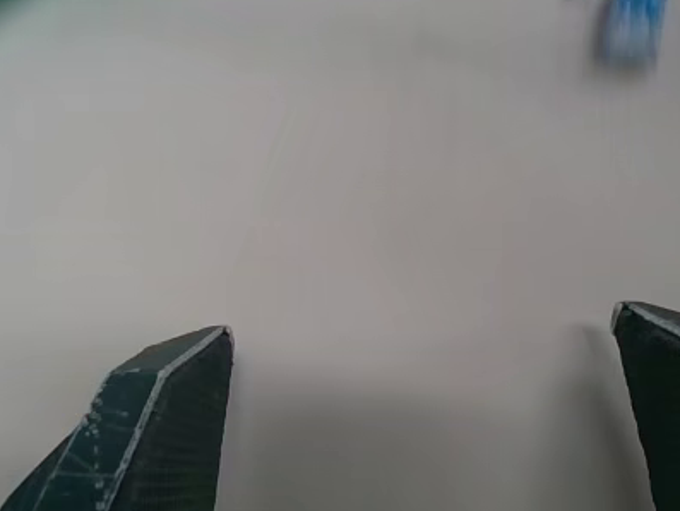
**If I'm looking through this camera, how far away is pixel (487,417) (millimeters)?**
99 mm.

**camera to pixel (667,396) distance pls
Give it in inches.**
3.2 in.

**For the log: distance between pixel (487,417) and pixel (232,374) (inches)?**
1.5 in.

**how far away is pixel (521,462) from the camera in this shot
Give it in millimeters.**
95 mm.

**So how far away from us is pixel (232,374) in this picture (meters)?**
0.103 m.

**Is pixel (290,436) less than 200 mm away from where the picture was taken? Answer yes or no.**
Yes.

